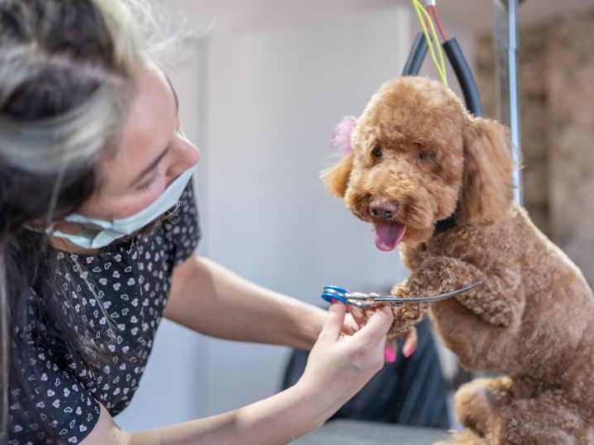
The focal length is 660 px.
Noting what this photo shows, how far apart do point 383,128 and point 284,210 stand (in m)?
1.60

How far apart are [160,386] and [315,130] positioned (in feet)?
3.36

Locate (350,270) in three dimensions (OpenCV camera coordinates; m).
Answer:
(0.16, 0.15, 2.01)

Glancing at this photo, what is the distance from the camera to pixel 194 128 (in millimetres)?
2456

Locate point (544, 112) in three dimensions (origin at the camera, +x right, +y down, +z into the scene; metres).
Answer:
(1.04, -0.46, 2.77)

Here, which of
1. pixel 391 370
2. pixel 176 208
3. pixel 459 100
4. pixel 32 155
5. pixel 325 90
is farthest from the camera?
pixel 325 90

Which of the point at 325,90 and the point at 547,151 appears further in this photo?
the point at 547,151

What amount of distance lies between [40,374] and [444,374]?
51.9 inches

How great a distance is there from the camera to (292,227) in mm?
2160

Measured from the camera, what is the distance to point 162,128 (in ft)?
1.88

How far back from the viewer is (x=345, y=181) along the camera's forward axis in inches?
25.9

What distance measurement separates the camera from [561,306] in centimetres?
62

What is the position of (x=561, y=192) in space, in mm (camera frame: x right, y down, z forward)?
(1067, -122, 2655)

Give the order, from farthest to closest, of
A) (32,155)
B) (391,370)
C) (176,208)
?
1. (391,370)
2. (176,208)
3. (32,155)

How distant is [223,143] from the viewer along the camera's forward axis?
2.38 m

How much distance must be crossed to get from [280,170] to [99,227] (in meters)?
1.58

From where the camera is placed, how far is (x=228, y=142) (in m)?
2.36

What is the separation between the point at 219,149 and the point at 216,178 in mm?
106

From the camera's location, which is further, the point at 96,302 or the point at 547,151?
the point at 547,151

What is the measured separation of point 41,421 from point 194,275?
0.38 m

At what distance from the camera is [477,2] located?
243 centimetres

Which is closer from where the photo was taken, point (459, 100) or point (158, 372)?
point (459, 100)

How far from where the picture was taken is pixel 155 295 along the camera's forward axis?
0.90 meters
